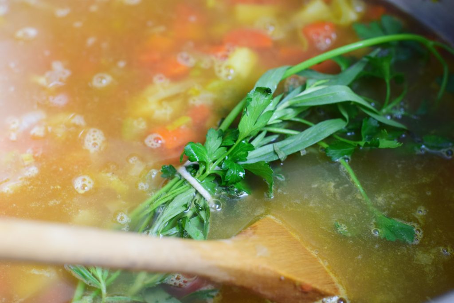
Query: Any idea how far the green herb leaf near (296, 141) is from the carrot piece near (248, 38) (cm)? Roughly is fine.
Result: Around 7 cm, point to point.
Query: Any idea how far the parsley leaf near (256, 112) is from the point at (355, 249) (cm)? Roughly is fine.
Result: Around 6 cm, point to point.
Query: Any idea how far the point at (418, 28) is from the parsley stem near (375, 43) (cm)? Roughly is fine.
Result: Around 5 cm, point to point.
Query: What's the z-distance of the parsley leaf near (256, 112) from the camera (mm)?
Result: Maybe 220 mm.
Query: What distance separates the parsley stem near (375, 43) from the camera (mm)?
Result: Close to 257 mm.
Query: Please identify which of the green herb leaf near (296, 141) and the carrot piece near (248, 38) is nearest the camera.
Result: It's the green herb leaf.
